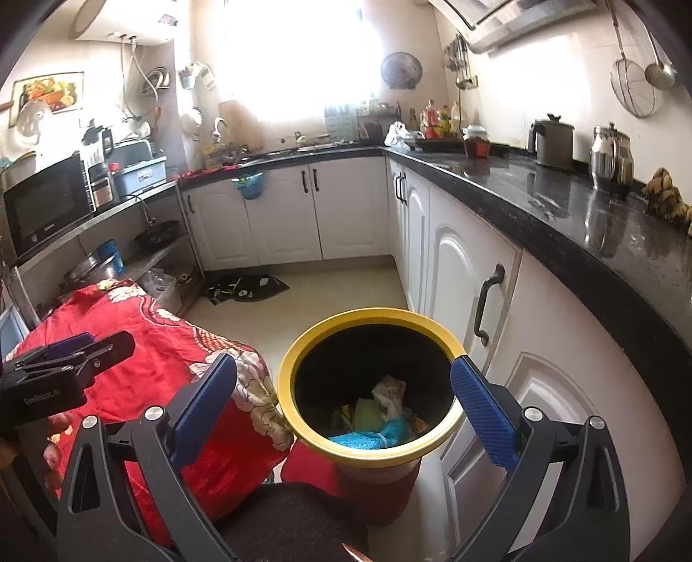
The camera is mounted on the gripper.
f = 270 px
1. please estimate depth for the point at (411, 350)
about 448 mm
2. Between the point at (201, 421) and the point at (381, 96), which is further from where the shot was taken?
the point at (381, 96)
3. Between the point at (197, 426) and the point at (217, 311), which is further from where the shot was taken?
the point at (217, 311)
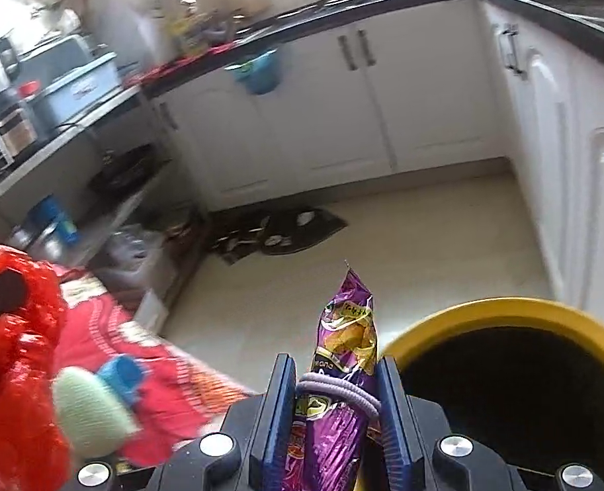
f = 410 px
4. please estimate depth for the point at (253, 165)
about 1610 mm
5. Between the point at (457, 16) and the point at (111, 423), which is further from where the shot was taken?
the point at (457, 16)
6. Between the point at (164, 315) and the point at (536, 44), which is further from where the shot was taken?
the point at (164, 315)
